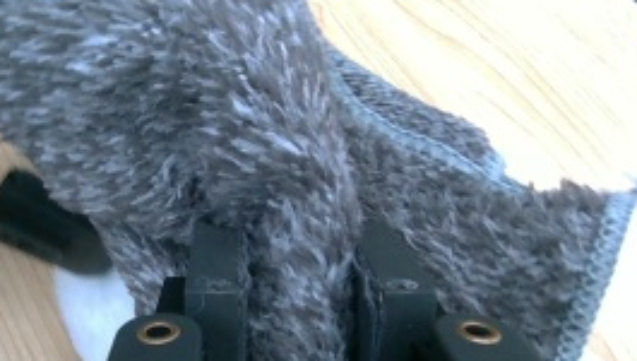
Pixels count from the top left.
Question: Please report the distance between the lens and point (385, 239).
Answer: Point (385, 239) sits about 9.3 centimetres away.

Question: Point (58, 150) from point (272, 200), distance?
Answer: Looks like 3.9 centimetres.

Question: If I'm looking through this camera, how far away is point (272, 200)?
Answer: 8.8 centimetres from the camera.

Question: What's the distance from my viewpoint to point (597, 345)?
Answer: Depth: 25.3 centimetres.

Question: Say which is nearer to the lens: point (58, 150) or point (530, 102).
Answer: Point (58, 150) is the nearer one.

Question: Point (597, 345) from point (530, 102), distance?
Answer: roughly 13.5 centimetres

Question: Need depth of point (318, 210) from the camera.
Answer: Depth: 8.7 centimetres.

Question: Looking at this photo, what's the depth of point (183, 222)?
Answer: Maybe 9.5 centimetres.

